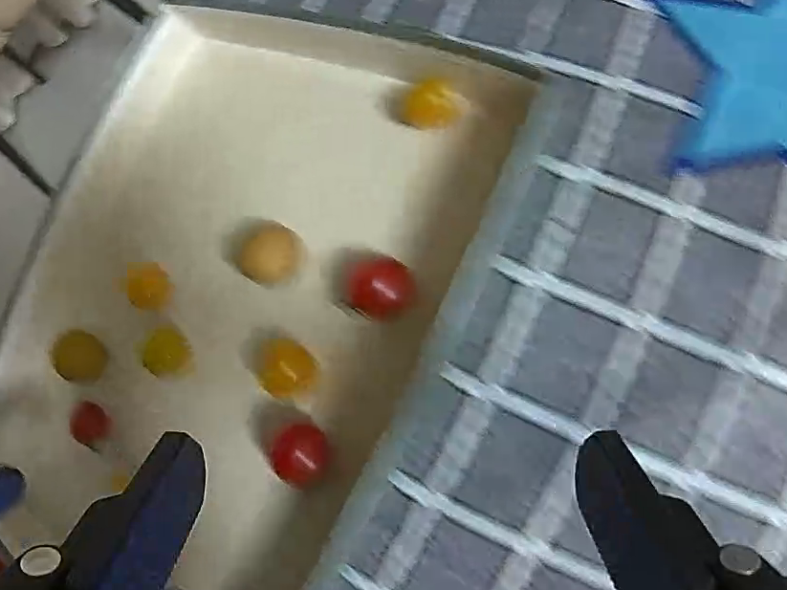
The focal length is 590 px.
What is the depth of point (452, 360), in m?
0.208
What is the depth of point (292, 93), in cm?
25.7
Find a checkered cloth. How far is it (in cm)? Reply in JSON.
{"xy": [713, 318], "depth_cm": 17.8}
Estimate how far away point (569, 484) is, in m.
0.184
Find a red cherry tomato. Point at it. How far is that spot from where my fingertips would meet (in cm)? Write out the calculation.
Where the fingertips would meet: pixel (393, 450), depth: about 12.9 cm
Red cherry tomato: pixel (379, 284), depth: about 20.2 cm
Ahead = object depth - fingertip depth = 20.2 - 12.9 = 7.3 cm
Right of the fingertips: about -0.4 cm
Down from the fingertips: about -3.8 cm
Total distance = sqrt(ahead^2 + right^2 + down^2) = sqrt(7.3^2 + (-0.4)^2 + (-3.8)^2) = 8.2 cm
